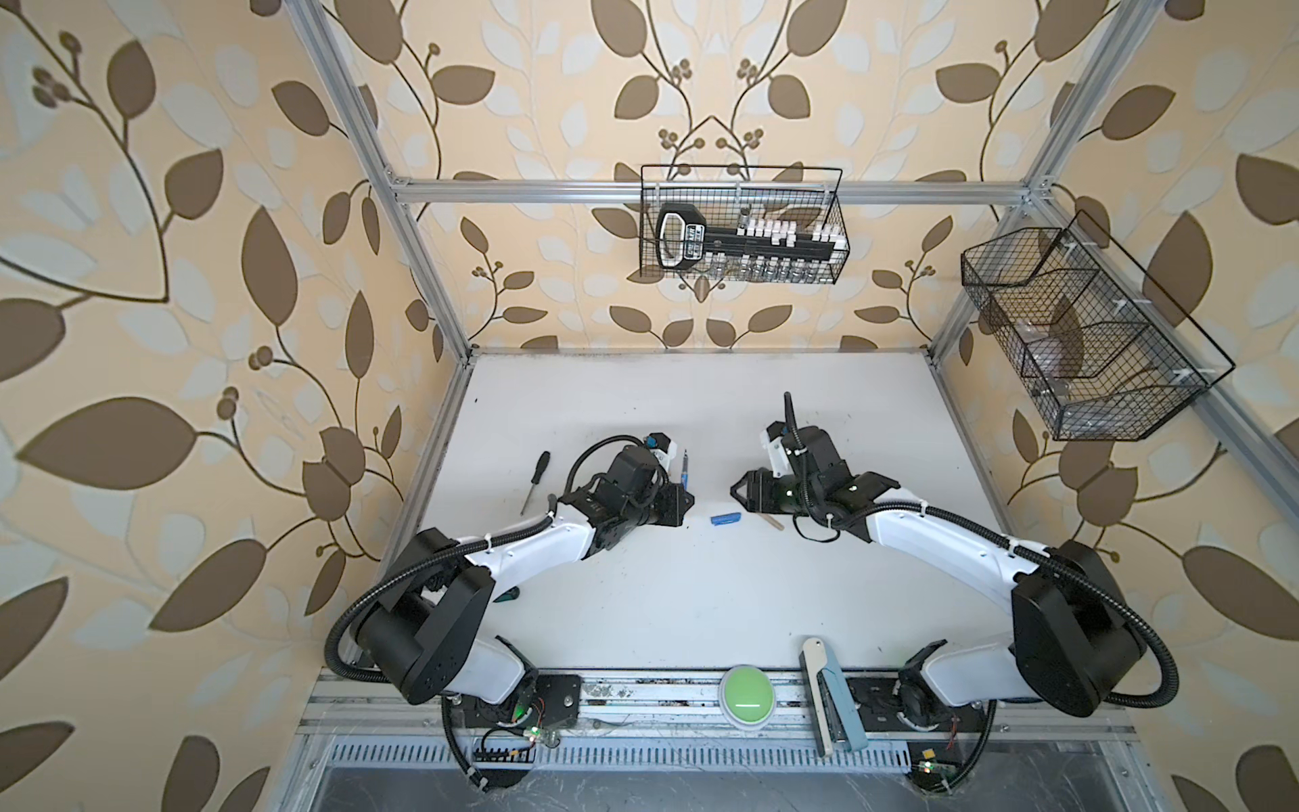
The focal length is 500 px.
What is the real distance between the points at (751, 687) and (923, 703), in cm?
24.4
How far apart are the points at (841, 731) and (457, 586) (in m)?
0.587
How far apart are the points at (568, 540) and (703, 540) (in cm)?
40.5
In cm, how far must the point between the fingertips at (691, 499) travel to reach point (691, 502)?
1.5
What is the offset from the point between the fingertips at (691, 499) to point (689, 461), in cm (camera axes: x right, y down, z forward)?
-0.4, -6.6, 0.1
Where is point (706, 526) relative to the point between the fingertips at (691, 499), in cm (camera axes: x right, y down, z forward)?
3.2, 6.5, 6.4
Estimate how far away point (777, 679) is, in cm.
78.0
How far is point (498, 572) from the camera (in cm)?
47.7
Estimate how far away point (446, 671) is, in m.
0.452
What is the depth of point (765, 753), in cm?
71.6
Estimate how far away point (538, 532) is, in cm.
55.1
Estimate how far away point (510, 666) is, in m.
0.621
